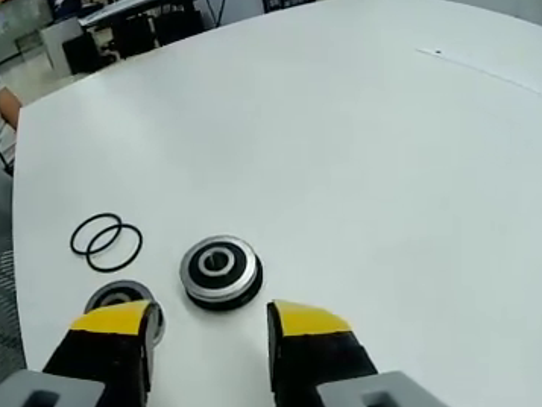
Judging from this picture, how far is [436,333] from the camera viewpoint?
142 millimetres

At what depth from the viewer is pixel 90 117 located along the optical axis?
37.2 cm

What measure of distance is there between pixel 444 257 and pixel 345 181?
0.306 ft

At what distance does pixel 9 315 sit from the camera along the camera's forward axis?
7.39 inches

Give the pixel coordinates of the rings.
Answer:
(107, 242)

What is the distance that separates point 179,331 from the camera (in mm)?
158

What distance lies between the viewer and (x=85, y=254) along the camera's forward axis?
19.8cm

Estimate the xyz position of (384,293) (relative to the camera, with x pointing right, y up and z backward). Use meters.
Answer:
(0.064, -0.050, -0.165)

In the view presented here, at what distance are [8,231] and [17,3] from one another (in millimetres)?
5633

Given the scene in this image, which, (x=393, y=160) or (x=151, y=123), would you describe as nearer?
(x=393, y=160)

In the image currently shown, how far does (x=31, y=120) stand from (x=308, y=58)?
45.5cm

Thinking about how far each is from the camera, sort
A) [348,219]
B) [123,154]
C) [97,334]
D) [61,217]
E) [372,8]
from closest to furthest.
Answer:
[97,334] < [348,219] < [61,217] < [123,154] < [372,8]

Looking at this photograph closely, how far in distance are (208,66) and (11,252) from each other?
1.252 feet

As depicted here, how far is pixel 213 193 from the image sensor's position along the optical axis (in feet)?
0.78

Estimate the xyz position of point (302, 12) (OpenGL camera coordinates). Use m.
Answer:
(0.099, 0.458, -0.691)

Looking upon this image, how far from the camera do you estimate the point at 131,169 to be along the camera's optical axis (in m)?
0.27

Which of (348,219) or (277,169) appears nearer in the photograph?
(348,219)

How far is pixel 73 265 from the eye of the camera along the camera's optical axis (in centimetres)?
19.2
